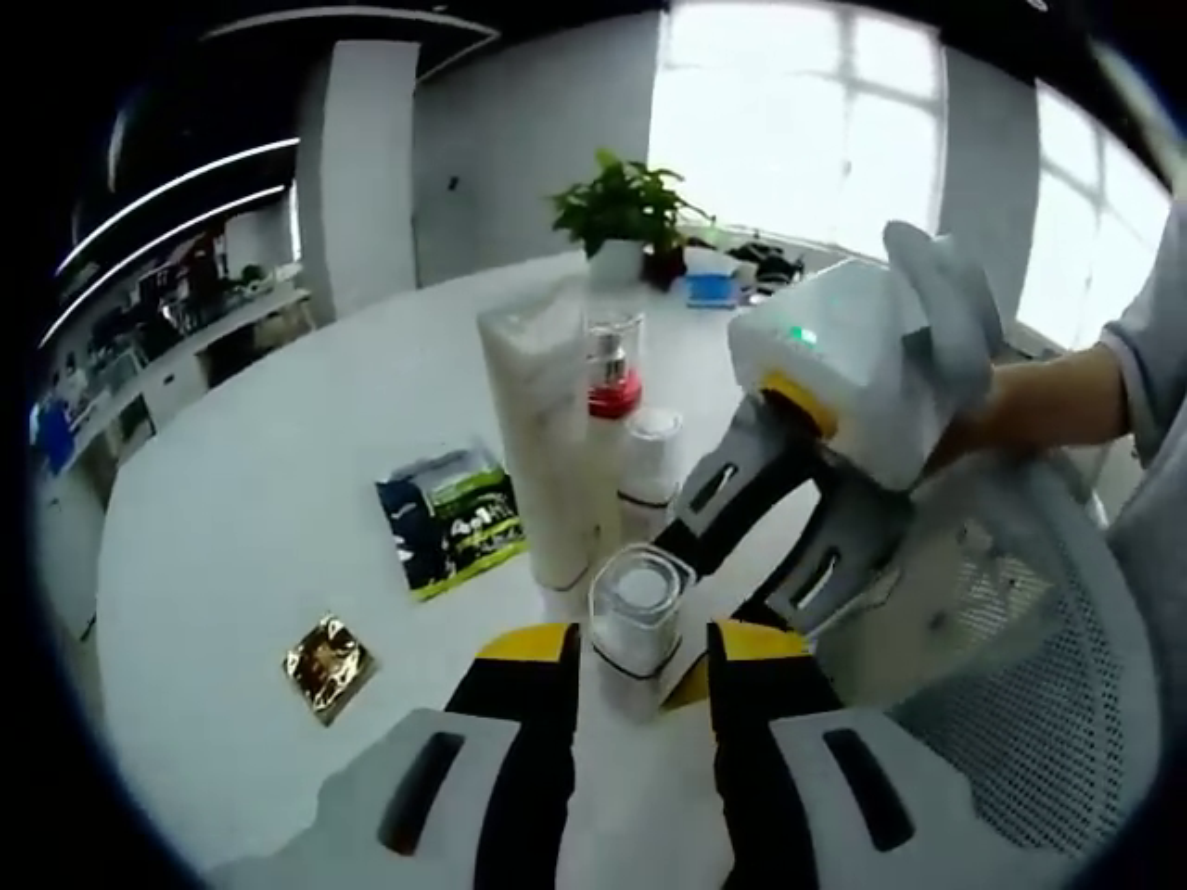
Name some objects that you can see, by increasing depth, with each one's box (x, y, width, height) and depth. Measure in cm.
- white plastic tube: [479, 287, 118, 323], 13.3 cm
- black green snack packet: [377, 447, 150, 154], 28.6 cm
- green potted plant: [551, 148, 157, 141], 80.6 cm
- blue box: [684, 274, 52, 34], 81.1 cm

